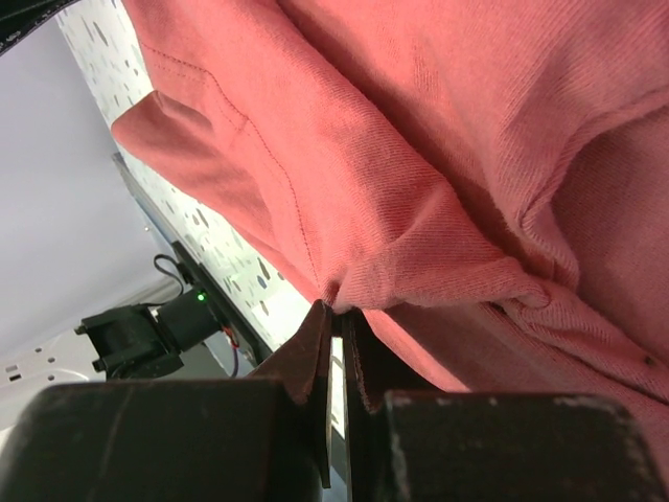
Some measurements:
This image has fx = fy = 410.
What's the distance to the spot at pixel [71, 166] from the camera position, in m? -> I'd say 0.580 meters.
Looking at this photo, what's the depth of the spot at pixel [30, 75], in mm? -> 484 millimeters, roughly.
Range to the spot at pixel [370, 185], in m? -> It's roughly 0.102 meters from the lens.
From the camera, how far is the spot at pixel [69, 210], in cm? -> Around 61.8 centimeters.
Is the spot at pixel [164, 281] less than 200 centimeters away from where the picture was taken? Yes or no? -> Yes
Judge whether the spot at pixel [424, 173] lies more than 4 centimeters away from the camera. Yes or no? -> Yes
